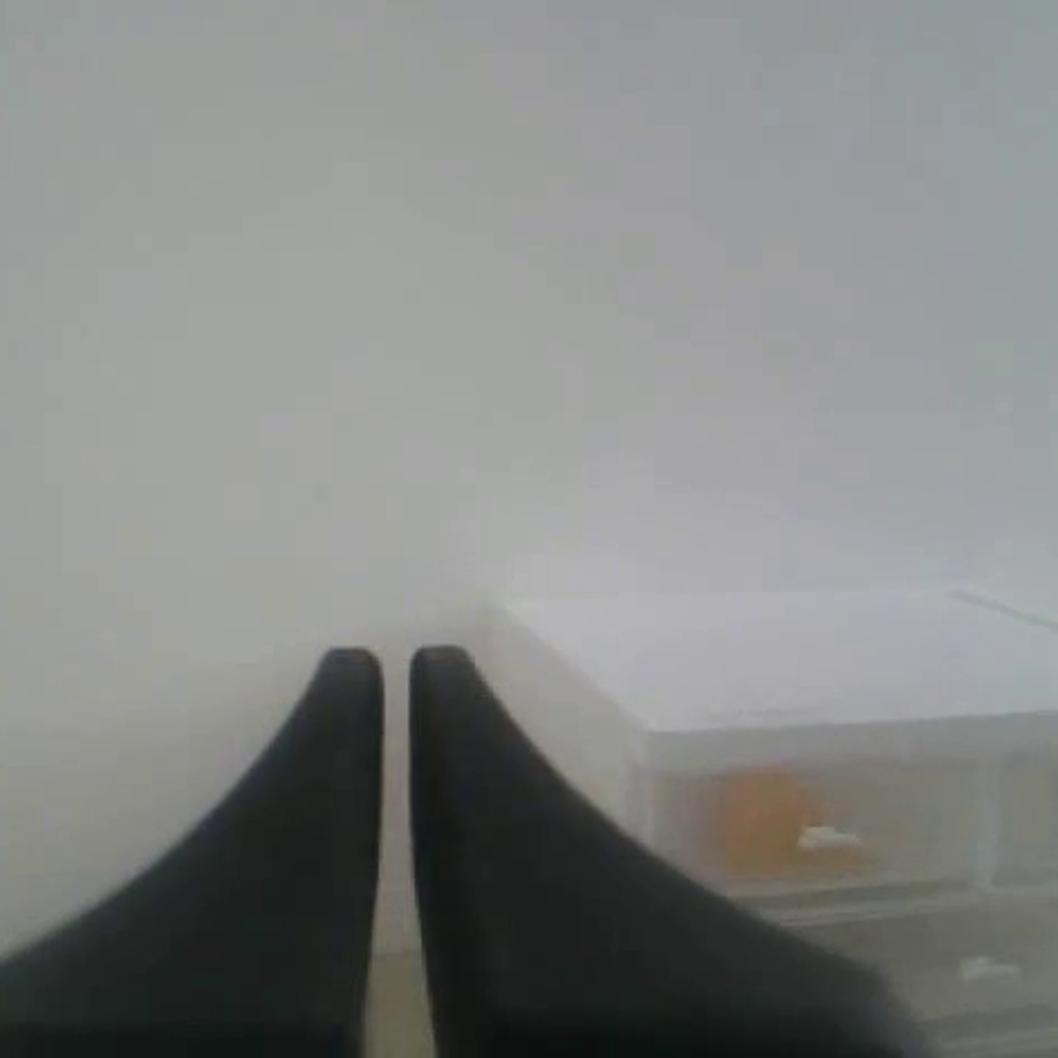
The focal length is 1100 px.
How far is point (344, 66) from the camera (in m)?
0.656
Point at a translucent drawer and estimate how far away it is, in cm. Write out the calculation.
Position in the image: (774, 832)
Edge pixels: (802, 766), (806, 892)
Apparent span = √((806 − 802)² + (892 − 766)²) = 126 px
True span ≈ 6.2 cm
Depth = focal length × true span / apparent span = 1100 × 6.2 / 126 = 54.1 cm
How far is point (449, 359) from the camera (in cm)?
69.1
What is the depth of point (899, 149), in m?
0.718
